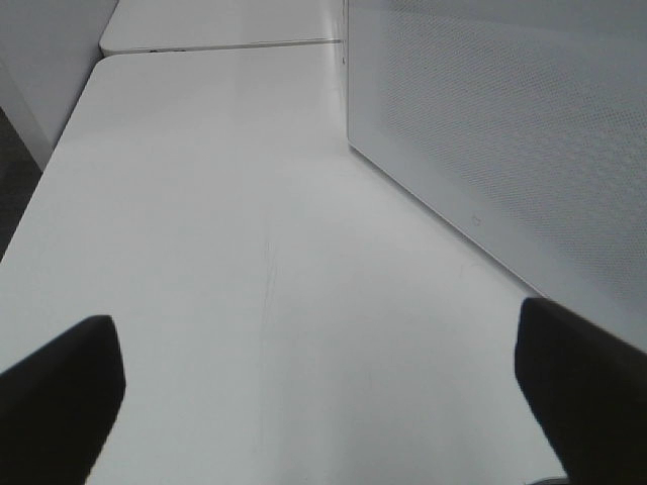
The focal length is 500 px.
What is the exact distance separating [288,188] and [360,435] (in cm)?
25.5

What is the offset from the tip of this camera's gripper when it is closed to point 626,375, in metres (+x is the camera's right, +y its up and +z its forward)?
(0.051, 0.006, -0.037)

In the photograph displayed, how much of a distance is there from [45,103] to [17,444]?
57.8 cm

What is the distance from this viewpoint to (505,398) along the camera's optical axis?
367mm

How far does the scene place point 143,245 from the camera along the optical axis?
477mm

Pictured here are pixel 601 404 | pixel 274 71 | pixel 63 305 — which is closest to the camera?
pixel 601 404

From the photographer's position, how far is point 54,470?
92 millimetres

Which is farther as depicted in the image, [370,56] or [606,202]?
[370,56]

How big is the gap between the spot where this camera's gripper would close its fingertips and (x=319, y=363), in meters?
0.281

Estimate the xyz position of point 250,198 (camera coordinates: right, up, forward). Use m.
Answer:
(-0.073, 0.023, 0.511)

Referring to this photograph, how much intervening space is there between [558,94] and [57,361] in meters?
0.305

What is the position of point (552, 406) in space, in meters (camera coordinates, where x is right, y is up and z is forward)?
(0.049, -0.040, 0.107)

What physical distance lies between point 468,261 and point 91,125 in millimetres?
460

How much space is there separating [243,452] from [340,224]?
218mm

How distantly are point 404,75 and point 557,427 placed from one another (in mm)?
348

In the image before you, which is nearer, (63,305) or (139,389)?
(139,389)

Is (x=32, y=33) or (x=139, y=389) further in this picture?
(x=32, y=33)

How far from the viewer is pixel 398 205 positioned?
0.495 meters

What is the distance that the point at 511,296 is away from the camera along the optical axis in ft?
1.383

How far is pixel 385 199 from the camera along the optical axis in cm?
50.0

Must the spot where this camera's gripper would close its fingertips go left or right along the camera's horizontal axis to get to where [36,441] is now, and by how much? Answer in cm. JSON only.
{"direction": "left", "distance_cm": 5.0}

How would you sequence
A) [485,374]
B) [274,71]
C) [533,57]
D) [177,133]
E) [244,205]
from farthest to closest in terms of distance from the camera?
[274,71], [177,133], [244,205], [485,374], [533,57]

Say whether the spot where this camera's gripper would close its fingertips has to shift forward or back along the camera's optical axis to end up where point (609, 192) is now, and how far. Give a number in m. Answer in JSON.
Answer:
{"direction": "forward", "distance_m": 0.189}

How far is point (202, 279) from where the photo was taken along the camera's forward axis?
1.470 ft

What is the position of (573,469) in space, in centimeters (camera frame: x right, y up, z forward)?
(5.0, -5.0, 10.1)

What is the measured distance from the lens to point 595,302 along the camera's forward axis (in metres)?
0.362

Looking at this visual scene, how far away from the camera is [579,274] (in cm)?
36.3
